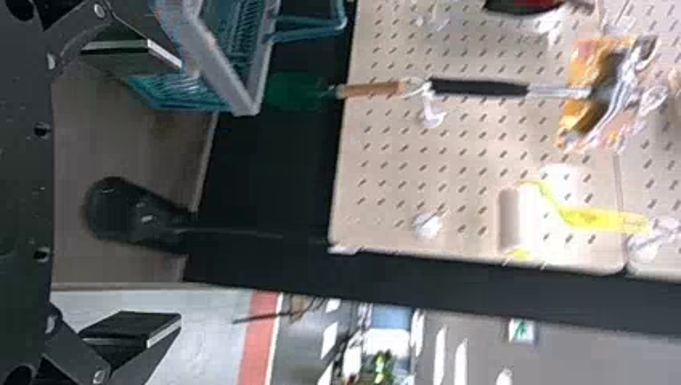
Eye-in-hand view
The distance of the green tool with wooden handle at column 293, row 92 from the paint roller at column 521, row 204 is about 33.6 cm.
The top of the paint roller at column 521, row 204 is 62.2 cm above the table.
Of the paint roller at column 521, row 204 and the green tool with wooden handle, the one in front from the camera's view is the paint roller.
